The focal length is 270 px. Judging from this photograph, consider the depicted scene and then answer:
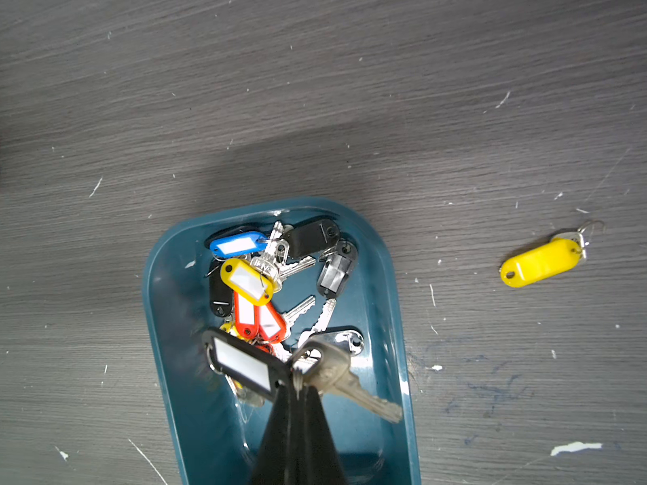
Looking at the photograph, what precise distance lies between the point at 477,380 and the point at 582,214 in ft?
0.438

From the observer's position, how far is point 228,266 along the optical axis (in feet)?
0.709

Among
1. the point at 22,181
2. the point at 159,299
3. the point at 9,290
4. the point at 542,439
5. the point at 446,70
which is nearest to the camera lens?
the point at 159,299

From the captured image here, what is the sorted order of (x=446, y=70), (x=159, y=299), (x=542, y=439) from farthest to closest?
(x=542, y=439), (x=446, y=70), (x=159, y=299)

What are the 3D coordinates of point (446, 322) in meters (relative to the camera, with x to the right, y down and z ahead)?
(0.095, 0.058, 0.218)

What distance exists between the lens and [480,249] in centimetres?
20.7

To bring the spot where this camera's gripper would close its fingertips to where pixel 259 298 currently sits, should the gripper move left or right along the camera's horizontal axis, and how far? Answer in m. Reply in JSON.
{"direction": "left", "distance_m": 0.046}

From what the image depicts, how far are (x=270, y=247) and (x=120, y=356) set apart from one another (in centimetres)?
21.4

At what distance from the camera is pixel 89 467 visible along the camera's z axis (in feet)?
0.990

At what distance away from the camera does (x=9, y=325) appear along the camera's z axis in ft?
0.959

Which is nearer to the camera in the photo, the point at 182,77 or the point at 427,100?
the point at 427,100

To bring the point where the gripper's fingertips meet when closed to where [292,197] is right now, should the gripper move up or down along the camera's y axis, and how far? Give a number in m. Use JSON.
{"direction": "up", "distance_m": 0.086}

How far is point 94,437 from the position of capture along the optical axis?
0.967ft

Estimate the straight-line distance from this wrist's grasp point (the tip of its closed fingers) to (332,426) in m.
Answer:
0.179

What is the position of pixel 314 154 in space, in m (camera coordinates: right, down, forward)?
(-0.008, -0.066, 0.216)

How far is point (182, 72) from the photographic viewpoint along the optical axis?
224 millimetres

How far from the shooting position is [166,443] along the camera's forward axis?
280 mm

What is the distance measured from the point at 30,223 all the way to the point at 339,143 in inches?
13.09

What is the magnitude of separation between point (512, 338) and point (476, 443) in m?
0.087

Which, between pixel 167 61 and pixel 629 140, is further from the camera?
pixel 167 61

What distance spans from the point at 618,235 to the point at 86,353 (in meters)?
0.479

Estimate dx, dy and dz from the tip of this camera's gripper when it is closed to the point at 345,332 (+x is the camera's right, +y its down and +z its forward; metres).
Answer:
(0.023, 0.018, 0.129)

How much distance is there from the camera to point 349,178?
0.703 ft

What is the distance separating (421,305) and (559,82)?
0.166m

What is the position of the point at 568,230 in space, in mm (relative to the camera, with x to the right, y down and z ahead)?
(168, -7, 198)

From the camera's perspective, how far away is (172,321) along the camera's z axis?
181 millimetres

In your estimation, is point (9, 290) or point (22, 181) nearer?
point (22, 181)
